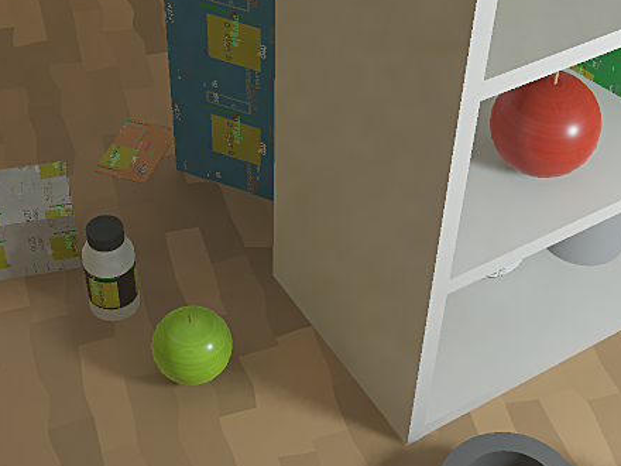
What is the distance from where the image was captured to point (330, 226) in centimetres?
87.9

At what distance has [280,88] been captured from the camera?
2.847 feet

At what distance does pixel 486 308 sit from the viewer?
98.8 centimetres

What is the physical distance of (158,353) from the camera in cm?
91.2

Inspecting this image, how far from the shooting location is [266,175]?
3.533 feet

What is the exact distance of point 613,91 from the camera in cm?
92.8
